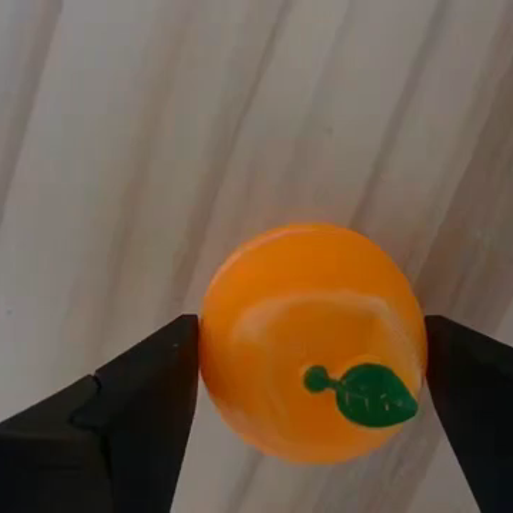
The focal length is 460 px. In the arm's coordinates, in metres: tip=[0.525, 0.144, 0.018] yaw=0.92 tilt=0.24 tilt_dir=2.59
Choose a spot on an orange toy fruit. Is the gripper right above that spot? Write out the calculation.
Orange toy fruit: at (308, 342)
Going straight down, the gripper lands at: (312, 341)
Error right in the image ≈ -0.003 m
Error up in the image ≈ 0.007 m
Image right, in the arm's axes = (cos(yaw), sin(yaw)) = (cos(0.92), sin(0.92)) = (0.606, 0.796)
Image up, in the arm's axes = (-sin(yaw), cos(yaw)) = (-0.796, 0.606)
Move = error right × image right + error up × image up = -0.003 × (0.606, 0.796) + 0.007 × (-0.796, 0.606) = (-0.007, 0.002) m
Goal = tip + move = (0.525, 0.144) + (-0.007, 0.002) = (0.518, 0.146) m
Distance to move = √((-0.007)² + 0.002²) = 0.007 m
Lined up (within 0.02 m)? 0.007 < 0.02, so yes
